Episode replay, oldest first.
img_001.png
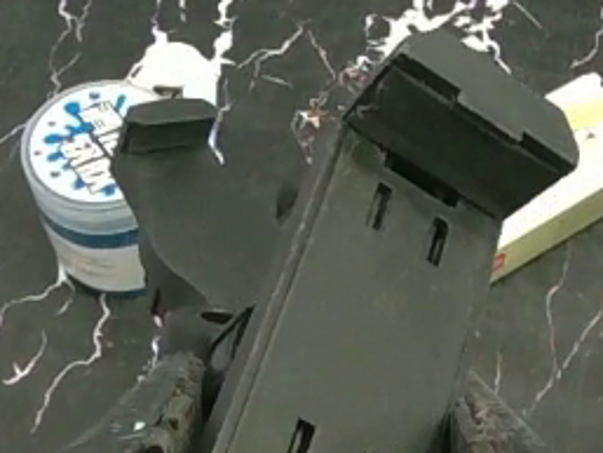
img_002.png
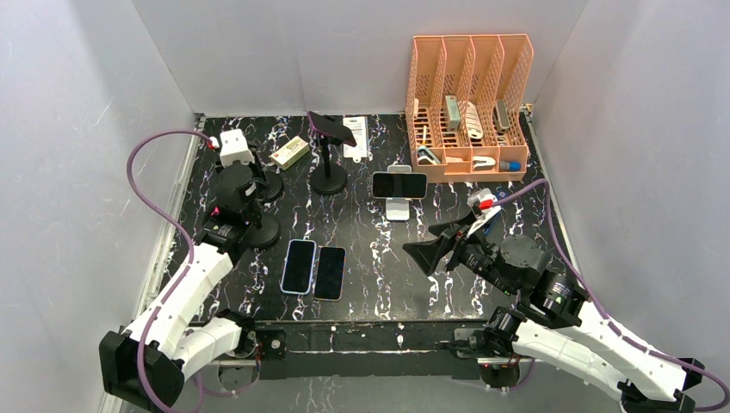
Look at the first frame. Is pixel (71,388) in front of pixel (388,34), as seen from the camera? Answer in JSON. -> {"value": true}
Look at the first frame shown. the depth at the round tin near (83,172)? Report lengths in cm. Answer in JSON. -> {"value_cm": 40}
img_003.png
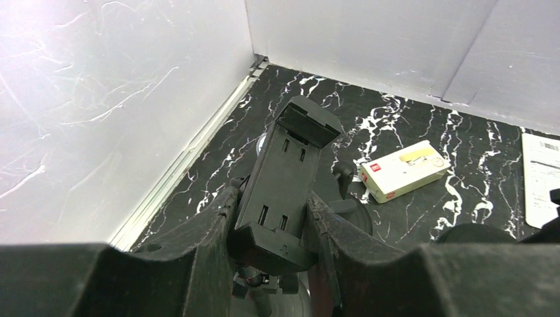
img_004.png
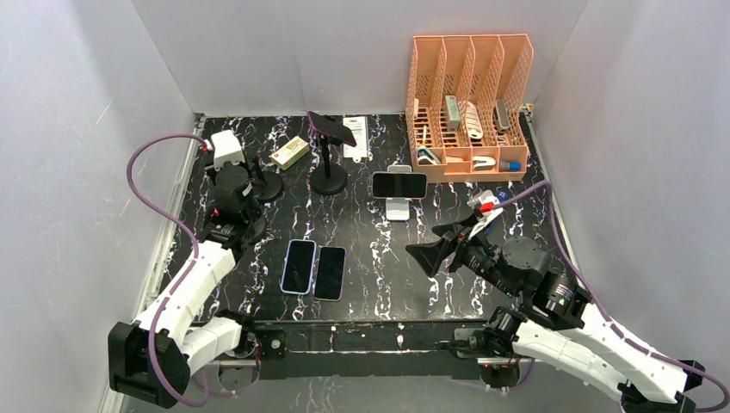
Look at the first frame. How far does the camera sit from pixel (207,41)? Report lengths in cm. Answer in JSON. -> {"value_cm": 53}
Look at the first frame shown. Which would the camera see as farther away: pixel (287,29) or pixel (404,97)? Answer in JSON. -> {"value": "pixel (287,29)"}
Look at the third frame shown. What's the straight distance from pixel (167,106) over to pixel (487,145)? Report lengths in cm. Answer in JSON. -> {"value_cm": 52}
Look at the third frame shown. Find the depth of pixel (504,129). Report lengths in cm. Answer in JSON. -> {"value_cm": 47}
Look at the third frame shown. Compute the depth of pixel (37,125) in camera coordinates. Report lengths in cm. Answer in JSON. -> {"value_cm": 30}
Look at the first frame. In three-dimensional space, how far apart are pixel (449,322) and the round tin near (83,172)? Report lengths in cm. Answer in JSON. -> {"value_cm": 29}
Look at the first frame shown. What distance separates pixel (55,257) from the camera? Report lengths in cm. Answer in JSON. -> {"value_cm": 46}
